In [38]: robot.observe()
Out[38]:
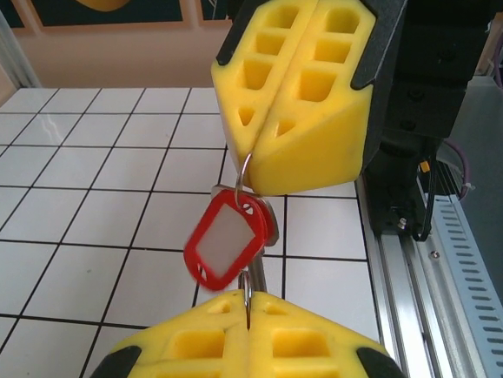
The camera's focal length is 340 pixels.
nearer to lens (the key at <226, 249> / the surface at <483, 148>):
The key at <226, 249>.
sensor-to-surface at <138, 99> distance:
0.689 m.
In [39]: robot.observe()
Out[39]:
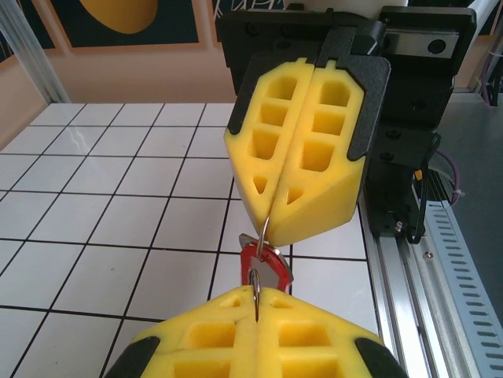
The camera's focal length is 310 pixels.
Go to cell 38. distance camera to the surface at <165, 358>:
0.062 m.
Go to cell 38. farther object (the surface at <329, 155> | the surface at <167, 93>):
The surface at <167, 93>.
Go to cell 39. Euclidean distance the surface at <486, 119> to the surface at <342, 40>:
0.647 m.
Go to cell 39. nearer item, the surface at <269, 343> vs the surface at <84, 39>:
The surface at <269, 343>.
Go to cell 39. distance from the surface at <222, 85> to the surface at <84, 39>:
0.331 m.
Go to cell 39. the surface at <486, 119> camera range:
0.599 m.
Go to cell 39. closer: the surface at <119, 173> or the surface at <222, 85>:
The surface at <119, 173>.
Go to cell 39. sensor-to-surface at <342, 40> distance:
0.117 m.
